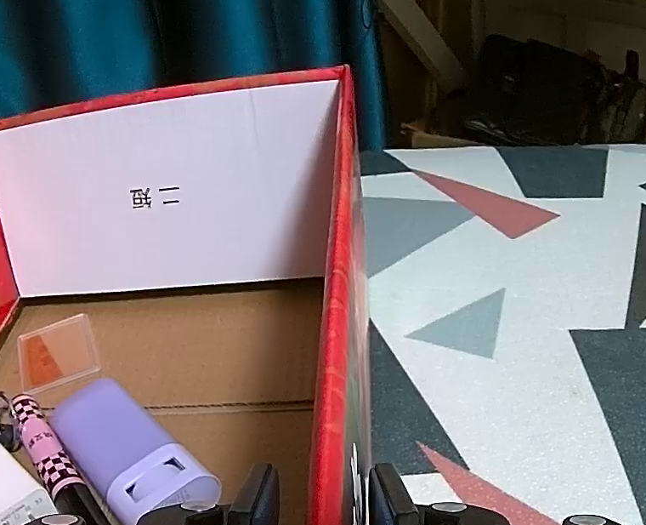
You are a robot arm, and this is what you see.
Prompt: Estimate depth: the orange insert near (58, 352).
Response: About 33.3cm

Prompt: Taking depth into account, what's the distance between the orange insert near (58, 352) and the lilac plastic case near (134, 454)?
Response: About 11.9cm

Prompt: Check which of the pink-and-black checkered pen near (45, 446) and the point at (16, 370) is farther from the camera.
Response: The point at (16, 370)

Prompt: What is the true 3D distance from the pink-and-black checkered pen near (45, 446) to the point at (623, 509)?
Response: About 24.8cm

